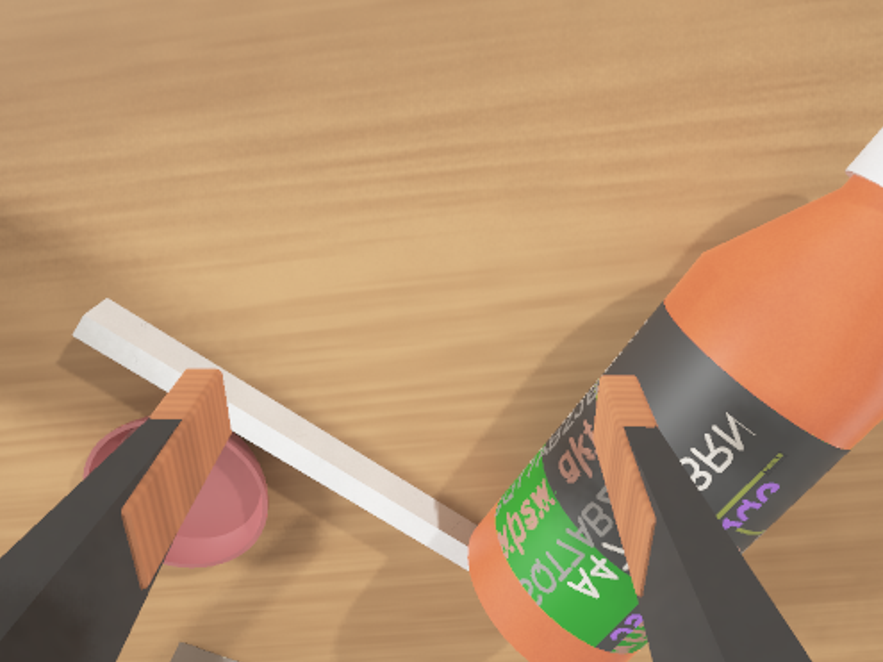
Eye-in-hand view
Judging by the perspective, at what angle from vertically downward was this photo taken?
26°

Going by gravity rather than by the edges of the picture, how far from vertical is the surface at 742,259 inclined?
9°

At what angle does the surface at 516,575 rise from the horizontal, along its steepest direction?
52°

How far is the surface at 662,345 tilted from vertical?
14°

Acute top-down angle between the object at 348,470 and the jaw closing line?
36°

